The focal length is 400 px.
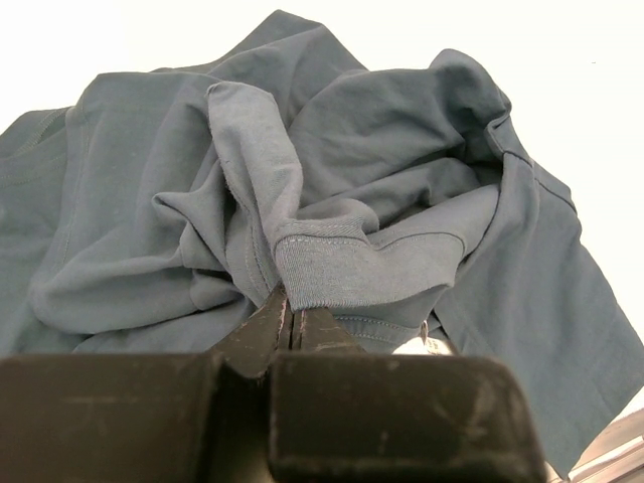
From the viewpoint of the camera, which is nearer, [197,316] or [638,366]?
[197,316]

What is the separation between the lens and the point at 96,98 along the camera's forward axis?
26.6 centimetres

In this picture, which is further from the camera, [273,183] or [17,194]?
[17,194]

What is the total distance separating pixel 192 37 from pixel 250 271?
0.855ft

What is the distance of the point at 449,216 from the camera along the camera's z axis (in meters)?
0.237

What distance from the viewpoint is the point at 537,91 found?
37.6 centimetres

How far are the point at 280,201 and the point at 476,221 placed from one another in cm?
14.7

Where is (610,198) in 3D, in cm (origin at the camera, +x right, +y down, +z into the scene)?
(27.0, -4.2, 35.6)

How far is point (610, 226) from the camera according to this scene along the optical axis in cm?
34.8

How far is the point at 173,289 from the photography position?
9.11 inches

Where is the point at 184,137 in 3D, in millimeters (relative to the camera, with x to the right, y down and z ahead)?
(-85, -71, 259)

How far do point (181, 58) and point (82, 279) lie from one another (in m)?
0.206

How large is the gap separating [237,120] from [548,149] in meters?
0.308

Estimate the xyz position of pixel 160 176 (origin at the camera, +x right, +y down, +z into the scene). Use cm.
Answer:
(-9.8, -4.4, 25.0)

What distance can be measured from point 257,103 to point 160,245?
4.17 inches

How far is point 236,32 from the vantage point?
0.344 m

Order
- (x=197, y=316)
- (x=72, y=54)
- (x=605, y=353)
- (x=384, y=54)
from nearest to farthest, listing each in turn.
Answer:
1. (x=197, y=316)
2. (x=605, y=353)
3. (x=72, y=54)
4. (x=384, y=54)

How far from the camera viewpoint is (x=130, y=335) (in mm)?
240

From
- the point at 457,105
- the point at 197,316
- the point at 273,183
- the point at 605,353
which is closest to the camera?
the point at 273,183

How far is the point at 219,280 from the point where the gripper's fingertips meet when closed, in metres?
0.090

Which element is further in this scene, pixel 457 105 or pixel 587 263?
pixel 587 263

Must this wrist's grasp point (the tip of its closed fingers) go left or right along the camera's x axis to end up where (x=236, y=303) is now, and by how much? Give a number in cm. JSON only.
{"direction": "left", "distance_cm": 4.0}

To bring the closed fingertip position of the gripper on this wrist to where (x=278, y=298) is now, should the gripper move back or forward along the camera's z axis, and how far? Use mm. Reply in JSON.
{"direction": "back", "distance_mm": 28}

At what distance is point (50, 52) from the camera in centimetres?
31.4

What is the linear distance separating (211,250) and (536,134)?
1.055 feet

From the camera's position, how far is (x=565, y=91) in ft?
1.251

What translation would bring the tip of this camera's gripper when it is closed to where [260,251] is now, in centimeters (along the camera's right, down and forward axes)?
(-1.7, -1.4, 1.7)
